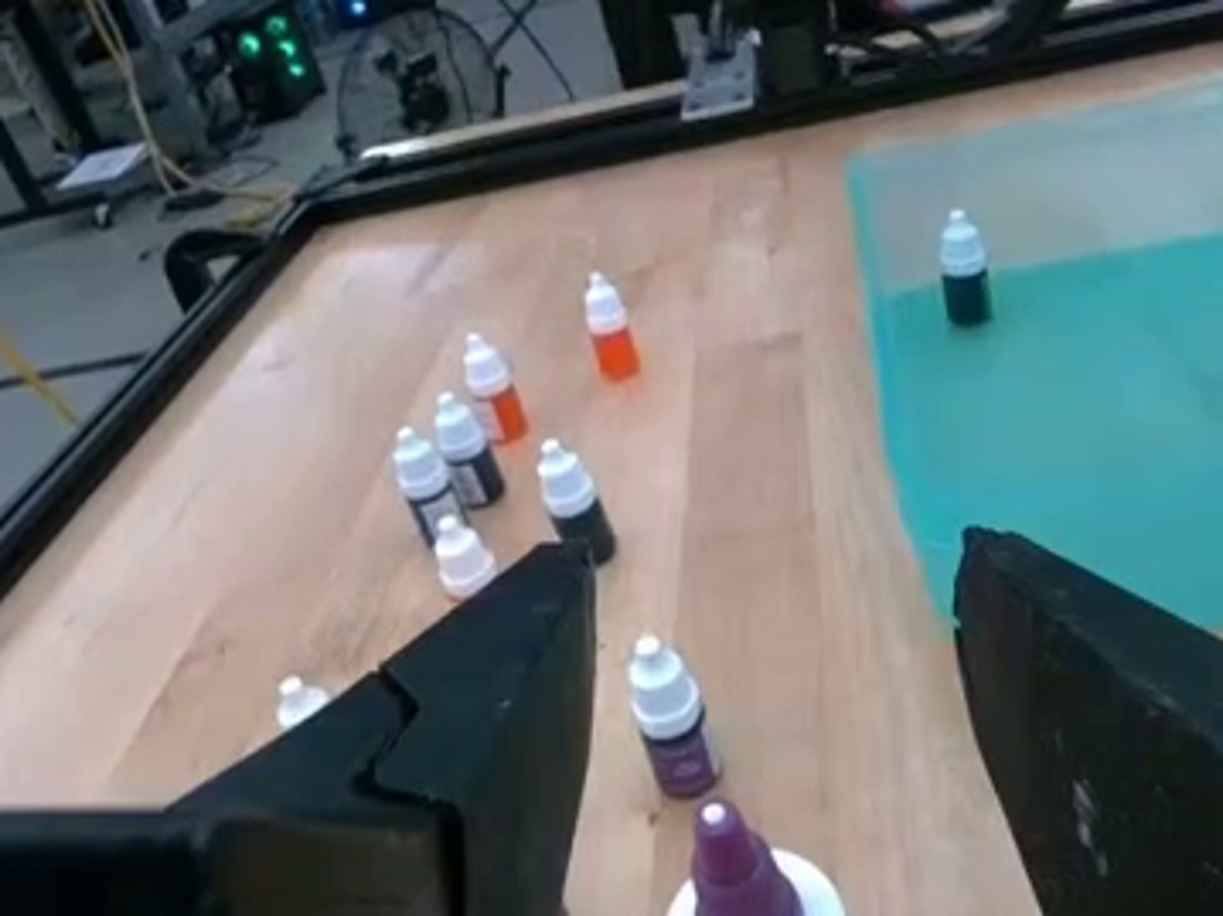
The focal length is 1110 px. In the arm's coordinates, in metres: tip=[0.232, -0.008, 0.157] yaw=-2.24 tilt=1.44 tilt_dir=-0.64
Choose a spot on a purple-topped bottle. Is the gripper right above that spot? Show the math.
Purple-topped bottle: at (737, 887)
Where the gripper would land: below the picture
Error right in the picture ~ -0.013 m
Error up in the picture ~ 0.009 m
Picture right, in the arm's axes = (cos(yaw), sin(yaw)) = (cos(-2.24), sin(-2.24)) = (-0.620, -0.784)
Picture up, in the arm's axes = (-sin(yaw), cos(yaw)) = (0.784, -0.620)
Move = error right * picture right + error up * picture up = -0.013 * (-0.620, -0.784) + 0.009 * (0.784, -0.620) = (0.015, 0.005) m
New position = tip + move = (0.232, -0.008) + (0.015, 0.005) = (0.247, -0.003) m
Distance to move = sqrt(0.015**2 + 0.005**2) = 0.016 m
Lined up (within 0.02 m)? 0.016 < 0.02, so yes
